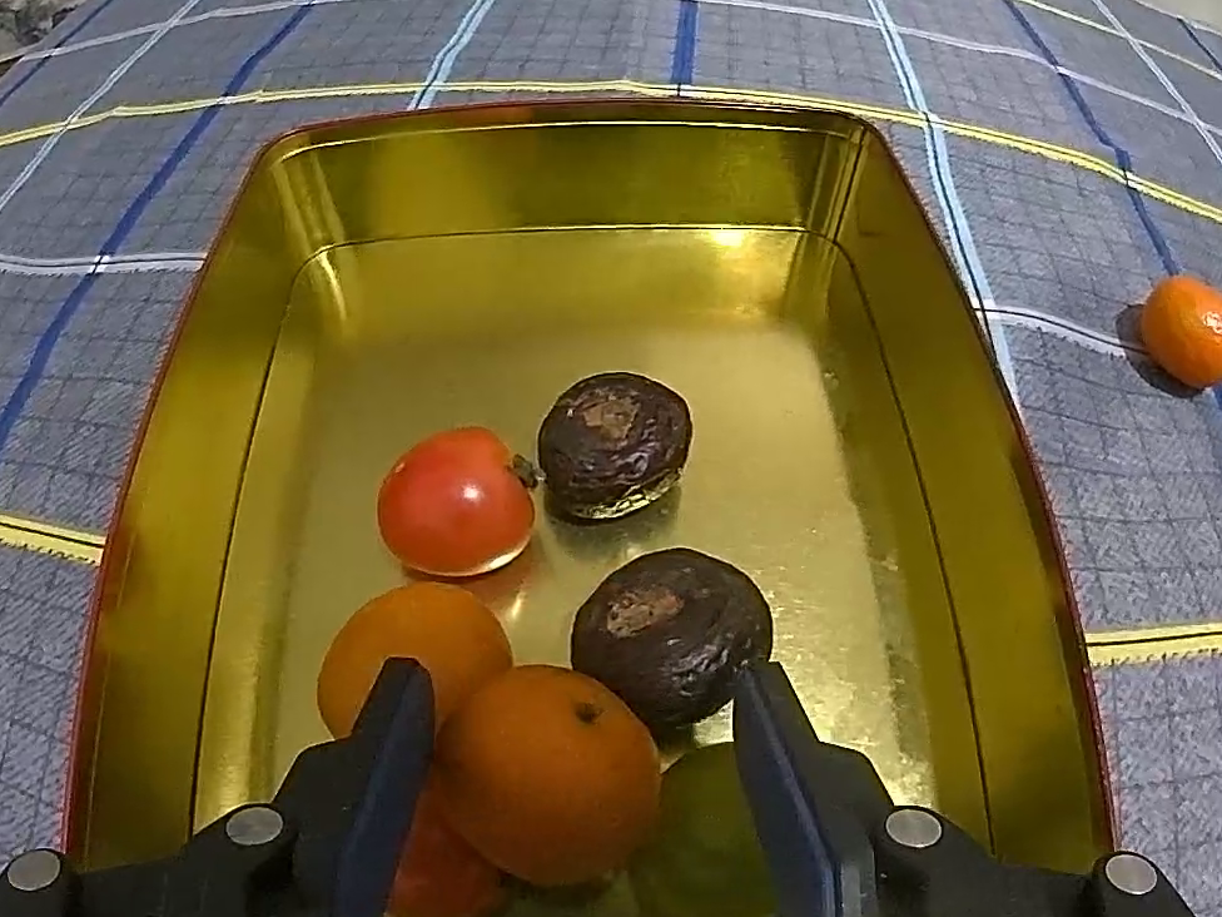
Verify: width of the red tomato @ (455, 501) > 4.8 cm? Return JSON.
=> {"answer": false}
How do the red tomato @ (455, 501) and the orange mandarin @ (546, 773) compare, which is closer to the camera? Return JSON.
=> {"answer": "orange mandarin"}
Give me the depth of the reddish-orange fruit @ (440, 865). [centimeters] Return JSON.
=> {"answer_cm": 11.7}
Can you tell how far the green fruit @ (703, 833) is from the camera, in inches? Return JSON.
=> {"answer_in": 5.0}
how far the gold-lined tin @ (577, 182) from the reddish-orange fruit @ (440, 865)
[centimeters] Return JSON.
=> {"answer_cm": 18.3}
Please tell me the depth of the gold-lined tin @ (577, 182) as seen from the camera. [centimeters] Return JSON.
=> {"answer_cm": 21.6}
